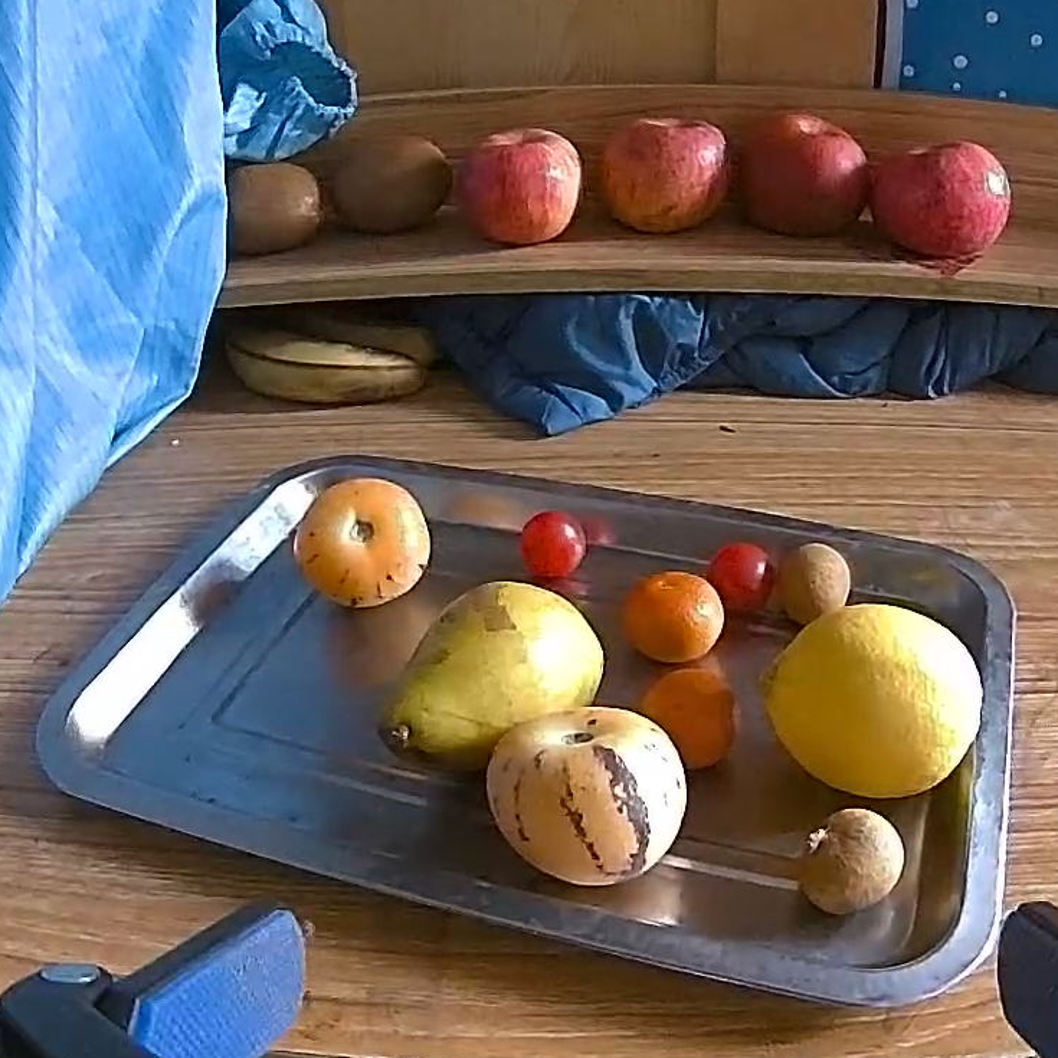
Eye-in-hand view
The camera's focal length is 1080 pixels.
How wide should I open the fingers to get around the small brown fruit near column 849, row 865? In cm, please. Answer: About 2.9 cm, judging by the image.
which is nearer, the yellow pear-shaped fruit near column 505, row 657 or the steel tray Answer: It looks like the yellow pear-shaped fruit is nearer.
Work out how far the small brown fruit near column 849, row 865 is from the camera's viewpoint. In cm, please. Answer: Its depth is about 26.8 cm.
Width of the yellow lemon near column 873, row 695 please. In cm, please. Answer: It measures about 5.7 cm.
The yellow lemon near column 873, row 695 is how far from the camera? In cm, please. Answer: Maybe 28.4 cm.
